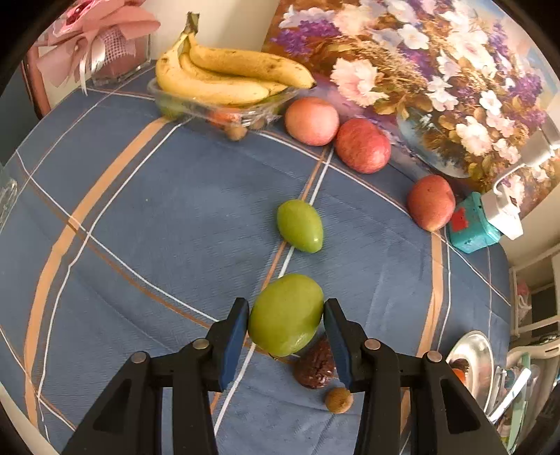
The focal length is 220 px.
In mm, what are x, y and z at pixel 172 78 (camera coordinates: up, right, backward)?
(205, -137, -177)

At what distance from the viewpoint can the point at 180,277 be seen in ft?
0.57

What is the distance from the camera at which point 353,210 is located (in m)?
0.24

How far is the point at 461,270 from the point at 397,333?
0.20 m

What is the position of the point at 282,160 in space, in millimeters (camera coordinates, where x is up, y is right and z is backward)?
(104, -1, -247)

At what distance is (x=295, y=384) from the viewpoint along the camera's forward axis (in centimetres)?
16.4

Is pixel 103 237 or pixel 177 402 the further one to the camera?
pixel 103 237

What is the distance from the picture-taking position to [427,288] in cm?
23.2

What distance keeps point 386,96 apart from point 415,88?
0.05 m

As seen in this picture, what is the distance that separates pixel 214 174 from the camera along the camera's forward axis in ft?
0.71

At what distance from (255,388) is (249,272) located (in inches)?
4.14

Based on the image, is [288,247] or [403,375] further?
[288,247]

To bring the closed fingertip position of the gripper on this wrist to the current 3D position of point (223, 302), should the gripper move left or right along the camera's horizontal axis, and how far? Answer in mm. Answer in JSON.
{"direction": "left", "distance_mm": 51}

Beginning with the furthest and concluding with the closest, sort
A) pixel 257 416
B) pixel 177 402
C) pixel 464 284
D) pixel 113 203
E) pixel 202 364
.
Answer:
pixel 464 284, pixel 113 203, pixel 257 416, pixel 202 364, pixel 177 402

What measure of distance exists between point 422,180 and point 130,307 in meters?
0.38

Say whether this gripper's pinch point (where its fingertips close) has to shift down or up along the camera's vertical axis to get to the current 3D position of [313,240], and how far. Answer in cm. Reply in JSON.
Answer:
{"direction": "up", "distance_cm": 3.9}

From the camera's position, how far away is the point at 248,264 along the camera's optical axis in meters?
0.19

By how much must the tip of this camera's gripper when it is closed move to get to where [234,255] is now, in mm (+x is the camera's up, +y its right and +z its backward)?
(26, -45, -62)

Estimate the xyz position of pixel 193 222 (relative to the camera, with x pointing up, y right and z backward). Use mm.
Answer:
(23, -87, -193)

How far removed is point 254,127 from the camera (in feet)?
0.82

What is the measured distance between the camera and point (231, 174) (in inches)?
8.74

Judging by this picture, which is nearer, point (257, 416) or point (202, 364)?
point (202, 364)

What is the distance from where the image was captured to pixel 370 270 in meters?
0.22

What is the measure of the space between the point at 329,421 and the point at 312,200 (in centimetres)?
23.6

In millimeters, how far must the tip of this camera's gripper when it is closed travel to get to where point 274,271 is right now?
68

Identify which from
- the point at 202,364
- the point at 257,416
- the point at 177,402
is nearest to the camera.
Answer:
the point at 177,402

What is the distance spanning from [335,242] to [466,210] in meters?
0.26
